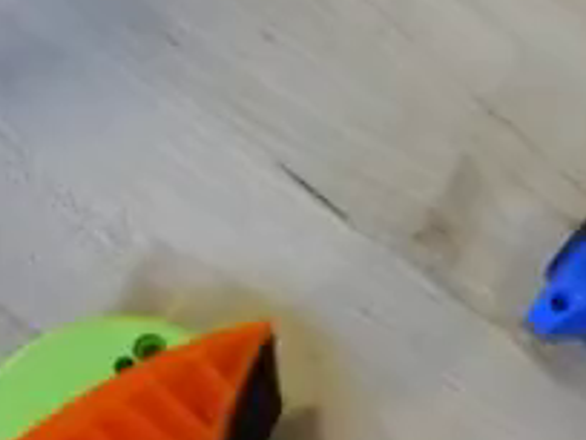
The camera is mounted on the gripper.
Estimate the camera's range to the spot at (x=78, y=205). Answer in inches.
14.3

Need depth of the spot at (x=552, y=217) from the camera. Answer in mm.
371

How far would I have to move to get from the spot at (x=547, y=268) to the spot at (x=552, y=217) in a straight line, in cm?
2.0

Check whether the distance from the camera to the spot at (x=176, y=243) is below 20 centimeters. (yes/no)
no

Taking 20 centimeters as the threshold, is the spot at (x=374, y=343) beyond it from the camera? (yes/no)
yes

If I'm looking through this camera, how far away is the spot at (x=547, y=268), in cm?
36.4

